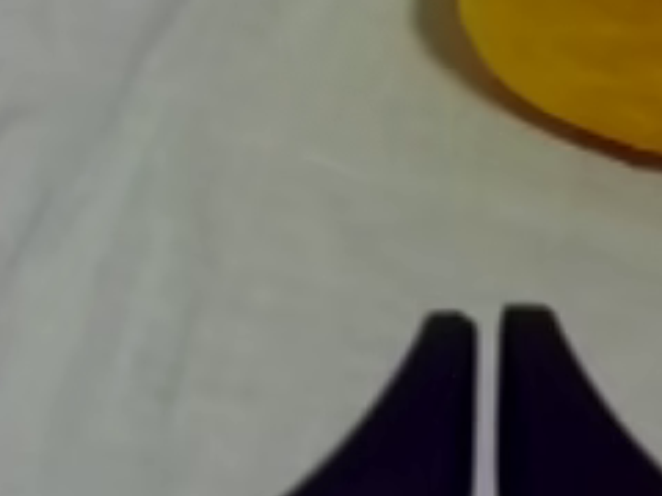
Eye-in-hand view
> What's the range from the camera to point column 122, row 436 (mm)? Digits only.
279
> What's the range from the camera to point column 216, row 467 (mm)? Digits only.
277
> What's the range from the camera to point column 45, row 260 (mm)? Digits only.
308
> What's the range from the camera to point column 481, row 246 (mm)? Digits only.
327
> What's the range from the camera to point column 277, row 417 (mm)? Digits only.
288
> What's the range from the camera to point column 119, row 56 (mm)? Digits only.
358
